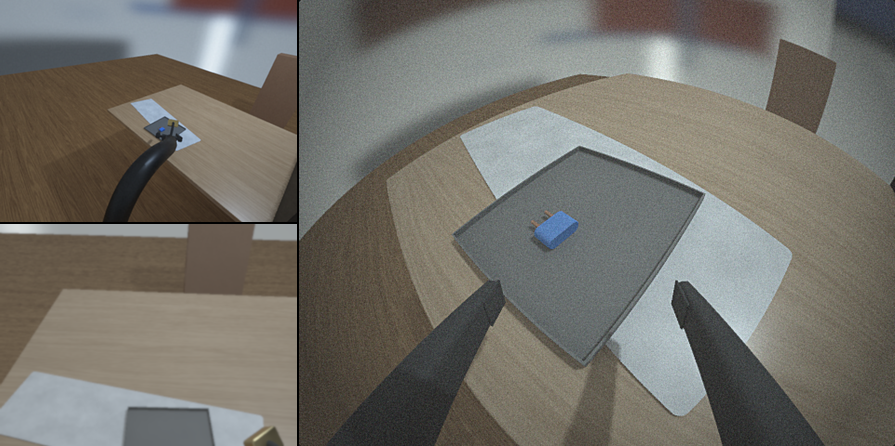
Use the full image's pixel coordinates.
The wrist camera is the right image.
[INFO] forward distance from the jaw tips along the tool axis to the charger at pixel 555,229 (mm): 104
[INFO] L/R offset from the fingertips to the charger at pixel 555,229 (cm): 3.6 left
